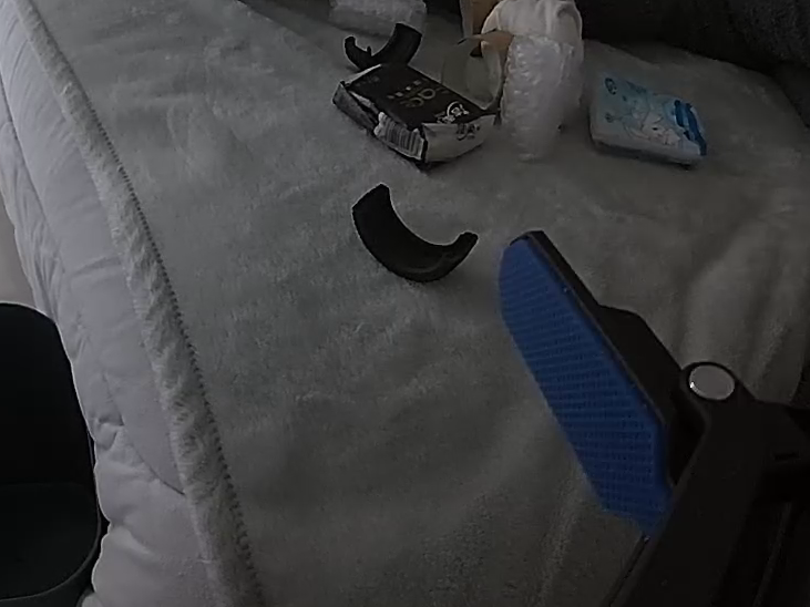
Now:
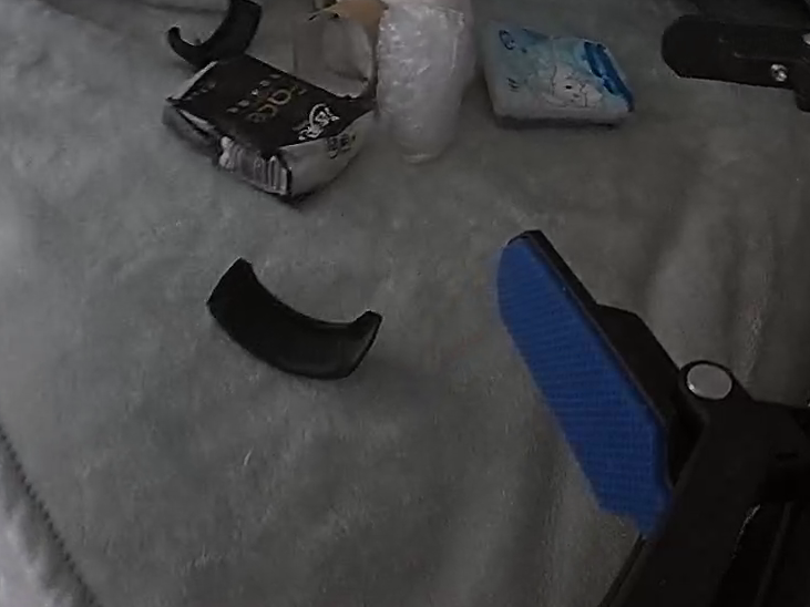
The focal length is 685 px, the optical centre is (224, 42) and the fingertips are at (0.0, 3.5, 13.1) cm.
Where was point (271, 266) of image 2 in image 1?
[401, 206]
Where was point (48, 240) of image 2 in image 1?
[234, 164]
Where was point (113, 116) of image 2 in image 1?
[295, 92]
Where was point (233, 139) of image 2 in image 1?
[387, 114]
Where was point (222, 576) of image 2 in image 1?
[321, 411]
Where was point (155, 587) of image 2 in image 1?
[266, 414]
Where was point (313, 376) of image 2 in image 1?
[419, 279]
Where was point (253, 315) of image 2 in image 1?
[382, 228]
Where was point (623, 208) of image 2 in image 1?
[684, 224]
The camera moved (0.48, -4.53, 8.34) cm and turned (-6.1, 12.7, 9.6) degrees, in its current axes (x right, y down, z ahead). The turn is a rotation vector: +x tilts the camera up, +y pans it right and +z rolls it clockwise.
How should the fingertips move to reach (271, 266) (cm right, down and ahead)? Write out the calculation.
Match in image 1: (401, 206)
Lens distortion: small
With the camera's turn undone = (401, 206) rotated by (6.1, -12.7, -9.6) degrees = (262, 109)
Disparity in y = 109 − 266 = -157 px
Pixels from centre = 109 − 42 = 67 px
Depth = (focal length × move down − pixels from centre × move ahead) ÷ disparity = (685 × (-4.53) − 67 × 8.34) ÷ (-157) = (-3103.05 − 558.78) ÷ (-157) = -3661.83 ÷ (-157) = 23.3 cm
Right of the camera ≈ 1.7 cm
Down from the camera ≈ 8.0 cm
Offset = (right, down, depth) − fingertips = (1.7, 8.0, 23.3) − (0.0, 3.5, 13.1) = (1.7, 4.5, 10.2) cm
Between the fingers? no
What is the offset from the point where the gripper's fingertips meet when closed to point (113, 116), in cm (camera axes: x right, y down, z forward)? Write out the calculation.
Match in image 1: (295, 92)
Lens distortion: small
With the camera's turn undone = (295, 92) rotated by (6.1, -12.7, -9.6) degrees = (144, 19)
Disparity in y = 19 − 116 = -97 px
Pixels from centre = 19 − 42 = -23 px
Depth = (focal length × move down − pixels from centre × move ahead) ÷ disparity = (685 × (-4.53) − (-23) × 8.34) ÷ (-97) = (-3103.05 − (-191.82)) ÷ (-97) = -2911.23 ÷ (-97) = 30.0 cm
Right of the camera = (x − centre x) × depth ÷ focal length = (113 − 224) × 30.0 ÷ 685 = -4.9 cm
Down from the camera = (y − centre y) × depth ÷ focal length = (116 − 42) × 30.0 ÷ 685 = 3.2 cm
Offset = (right, down, depth) − fingertips = (-4.9, 3.2, 30.0) − (0.0, 3.5, 13.1) = (-4.9, -0.3, 16.9) cm
Between the fingers? no
